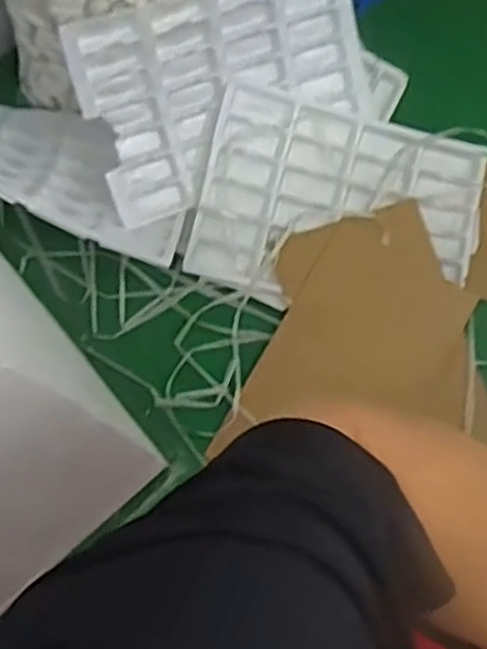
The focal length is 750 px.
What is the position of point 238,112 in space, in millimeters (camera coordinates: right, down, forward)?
(-7, -345, 1246)

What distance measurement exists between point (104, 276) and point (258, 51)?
1.469 ft

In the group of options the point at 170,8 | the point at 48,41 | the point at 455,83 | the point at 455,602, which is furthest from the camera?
the point at 455,83

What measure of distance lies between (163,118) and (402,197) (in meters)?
0.421

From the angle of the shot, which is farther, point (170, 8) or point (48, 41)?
point (48, 41)

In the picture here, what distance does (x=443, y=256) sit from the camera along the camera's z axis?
126.2 cm

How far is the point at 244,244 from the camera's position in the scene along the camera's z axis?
1.248 metres

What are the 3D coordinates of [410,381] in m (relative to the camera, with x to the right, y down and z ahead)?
(0.272, 0.092, 1.206)

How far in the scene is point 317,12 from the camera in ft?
4.049

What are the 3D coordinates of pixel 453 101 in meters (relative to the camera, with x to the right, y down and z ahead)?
(0.393, -0.417, 1.405)

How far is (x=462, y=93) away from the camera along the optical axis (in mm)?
1403

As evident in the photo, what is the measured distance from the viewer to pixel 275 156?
4.152 ft

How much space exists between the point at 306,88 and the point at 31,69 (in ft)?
1.586

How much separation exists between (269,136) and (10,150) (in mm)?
430

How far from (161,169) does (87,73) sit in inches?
7.36

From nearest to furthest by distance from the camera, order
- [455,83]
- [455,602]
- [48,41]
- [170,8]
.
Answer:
[455,602]
[170,8]
[48,41]
[455,83]

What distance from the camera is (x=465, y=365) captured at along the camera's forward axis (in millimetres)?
1211

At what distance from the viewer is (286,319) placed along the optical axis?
1.240 metres

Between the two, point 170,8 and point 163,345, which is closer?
point 170,8

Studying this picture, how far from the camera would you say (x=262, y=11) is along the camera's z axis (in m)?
1.201

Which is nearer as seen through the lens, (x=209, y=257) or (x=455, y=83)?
(x=209, y=257)

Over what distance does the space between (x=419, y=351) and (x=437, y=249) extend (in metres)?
0.181

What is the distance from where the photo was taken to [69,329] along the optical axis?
129.7cm
